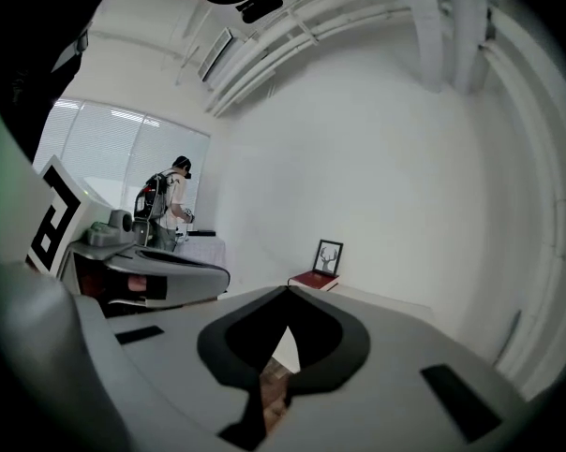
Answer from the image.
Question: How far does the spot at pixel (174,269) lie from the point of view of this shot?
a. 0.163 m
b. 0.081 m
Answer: b

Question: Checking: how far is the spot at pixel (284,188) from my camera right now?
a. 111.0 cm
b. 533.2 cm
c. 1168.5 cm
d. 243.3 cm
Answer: a

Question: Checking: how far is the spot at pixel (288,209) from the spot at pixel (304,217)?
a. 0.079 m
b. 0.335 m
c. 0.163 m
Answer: c

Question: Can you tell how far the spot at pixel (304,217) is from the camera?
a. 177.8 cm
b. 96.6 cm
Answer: b

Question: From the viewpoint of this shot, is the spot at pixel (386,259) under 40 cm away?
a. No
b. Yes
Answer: a

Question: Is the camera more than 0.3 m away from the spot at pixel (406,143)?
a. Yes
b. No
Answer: a

